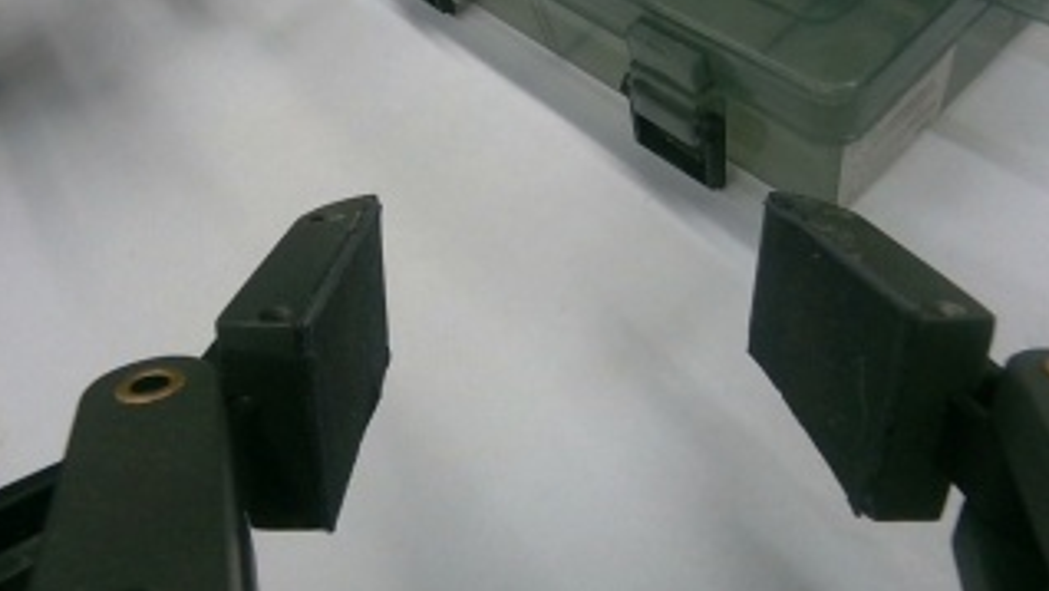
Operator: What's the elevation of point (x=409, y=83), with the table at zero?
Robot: It's 0.0 cm up.
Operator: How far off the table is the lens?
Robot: The camera is at 15.2 cm.
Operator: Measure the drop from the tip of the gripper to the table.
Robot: The drop is 5.4 cm.
